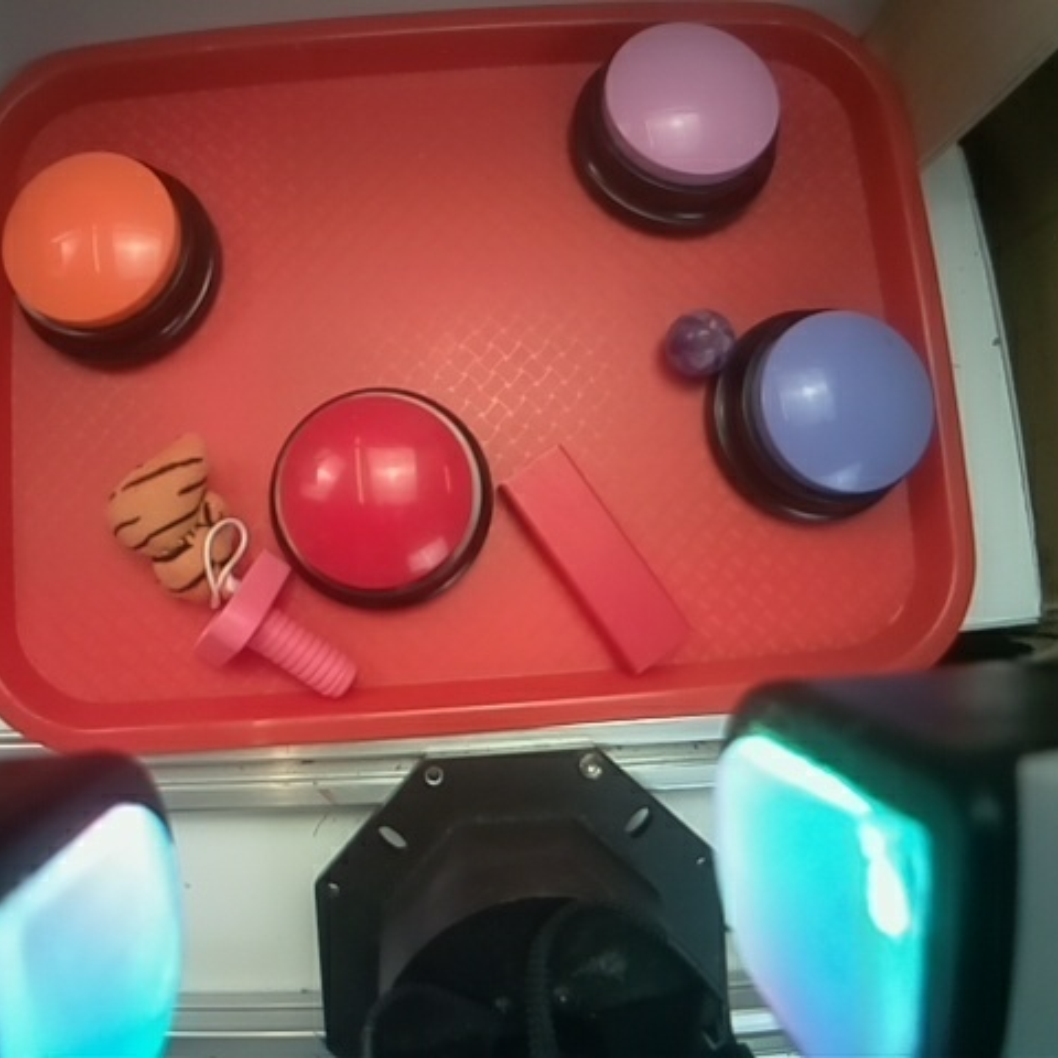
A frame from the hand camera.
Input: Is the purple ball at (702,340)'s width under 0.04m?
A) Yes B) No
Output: A
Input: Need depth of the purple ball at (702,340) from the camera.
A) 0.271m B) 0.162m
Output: A
